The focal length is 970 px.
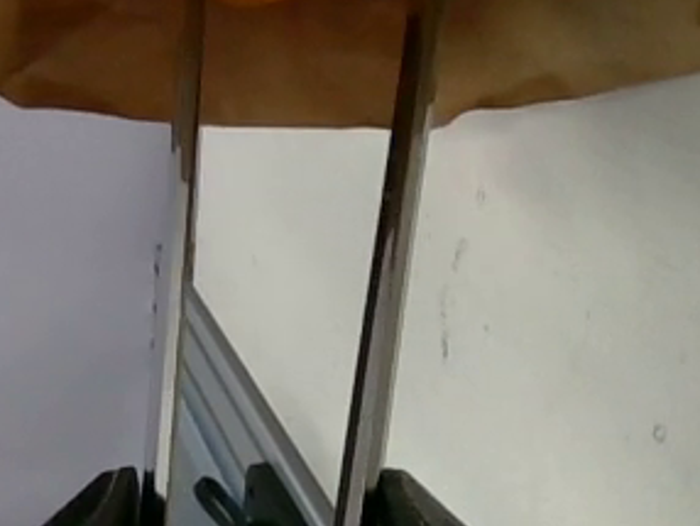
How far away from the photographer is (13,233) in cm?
57.2

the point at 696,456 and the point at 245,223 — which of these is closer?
the point at 696,456

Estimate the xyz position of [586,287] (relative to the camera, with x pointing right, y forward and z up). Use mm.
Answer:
(61, 256, -7)

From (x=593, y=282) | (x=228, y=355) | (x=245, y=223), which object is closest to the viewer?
(x=593, y=282)

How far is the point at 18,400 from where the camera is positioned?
62.8 centimetres

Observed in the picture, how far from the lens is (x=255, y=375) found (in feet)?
1.630

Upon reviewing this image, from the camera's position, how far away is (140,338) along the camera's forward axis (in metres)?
0.648

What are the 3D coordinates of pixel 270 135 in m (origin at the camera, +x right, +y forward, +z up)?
(-0.037, 0.445, 0.058)

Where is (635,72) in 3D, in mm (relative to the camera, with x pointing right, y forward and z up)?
(65, 230, 43)

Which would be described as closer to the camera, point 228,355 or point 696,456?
point 696,456

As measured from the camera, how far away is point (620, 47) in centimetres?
22.7

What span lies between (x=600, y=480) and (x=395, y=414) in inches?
4.44

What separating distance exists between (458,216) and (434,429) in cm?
7.5

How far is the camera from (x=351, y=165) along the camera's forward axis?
0.373 m

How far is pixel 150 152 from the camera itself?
1.925 feet

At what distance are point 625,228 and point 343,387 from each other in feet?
0.586

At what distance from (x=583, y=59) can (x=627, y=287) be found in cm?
5.6

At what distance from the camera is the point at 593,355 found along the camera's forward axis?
0.838ft

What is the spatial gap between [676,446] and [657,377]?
17 millimetres

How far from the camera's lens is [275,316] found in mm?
462

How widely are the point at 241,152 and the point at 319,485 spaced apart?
0.559 ft

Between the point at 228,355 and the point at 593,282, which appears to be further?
the point at 228,355

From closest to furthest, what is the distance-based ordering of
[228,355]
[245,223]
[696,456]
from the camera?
[696,456] → [245,223] → [228,355]
